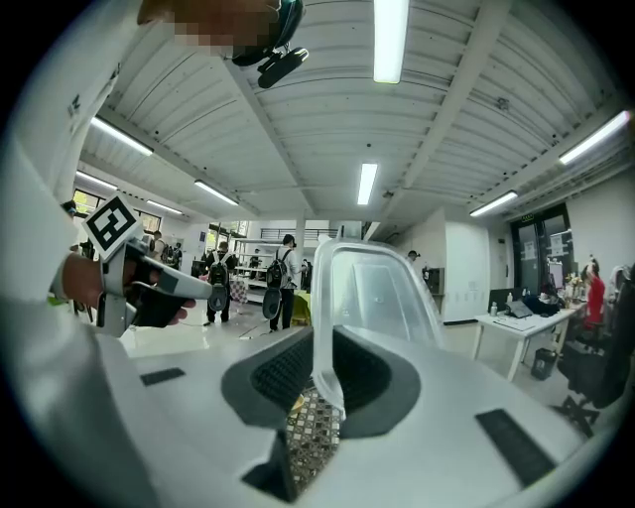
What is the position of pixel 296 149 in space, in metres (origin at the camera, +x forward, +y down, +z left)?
(2.006, -1.586, 0.415)

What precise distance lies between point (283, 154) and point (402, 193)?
2300mm

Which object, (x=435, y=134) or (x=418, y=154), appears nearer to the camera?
(x=435, y=134)

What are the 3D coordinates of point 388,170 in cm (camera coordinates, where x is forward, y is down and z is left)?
(229.8, -144.3, -113.4)

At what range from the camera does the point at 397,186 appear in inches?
107.03

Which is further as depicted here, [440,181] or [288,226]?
[288,226]

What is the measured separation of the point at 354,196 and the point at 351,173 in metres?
0.880

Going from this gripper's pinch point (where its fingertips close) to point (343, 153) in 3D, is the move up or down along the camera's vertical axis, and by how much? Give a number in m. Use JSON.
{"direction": "up", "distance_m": 1.581}

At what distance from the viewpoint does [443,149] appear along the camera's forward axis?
1.553 metres

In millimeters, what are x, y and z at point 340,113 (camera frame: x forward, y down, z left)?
(1369, -1628, -204)

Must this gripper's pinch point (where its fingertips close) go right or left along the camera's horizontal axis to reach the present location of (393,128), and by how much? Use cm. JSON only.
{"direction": "right", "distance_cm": 89.0}

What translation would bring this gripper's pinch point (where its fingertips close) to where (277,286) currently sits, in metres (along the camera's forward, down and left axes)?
(2.068, 0.451, 0.686)

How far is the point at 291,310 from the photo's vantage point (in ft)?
7.323

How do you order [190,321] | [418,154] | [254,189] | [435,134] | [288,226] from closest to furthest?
[435,134] < [418,154] < [190,321] < [254,189] < [288,226]

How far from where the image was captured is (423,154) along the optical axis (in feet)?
5.444

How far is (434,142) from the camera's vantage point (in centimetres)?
135.5

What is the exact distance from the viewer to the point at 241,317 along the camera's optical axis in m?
2.843

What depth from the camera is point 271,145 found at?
1.741 meters

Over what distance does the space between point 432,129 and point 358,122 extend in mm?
932

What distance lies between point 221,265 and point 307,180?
2277 mm

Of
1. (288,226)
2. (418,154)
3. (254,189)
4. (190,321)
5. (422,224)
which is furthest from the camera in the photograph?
(288,226)

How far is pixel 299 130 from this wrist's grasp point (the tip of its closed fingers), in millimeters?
2302

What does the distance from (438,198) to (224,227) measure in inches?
260.75

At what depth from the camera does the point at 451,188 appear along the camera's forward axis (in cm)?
235.4

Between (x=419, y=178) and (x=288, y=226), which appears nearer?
(x=419, y=178)

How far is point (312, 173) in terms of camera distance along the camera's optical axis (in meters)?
2.602

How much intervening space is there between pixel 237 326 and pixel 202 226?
5036 millimetres
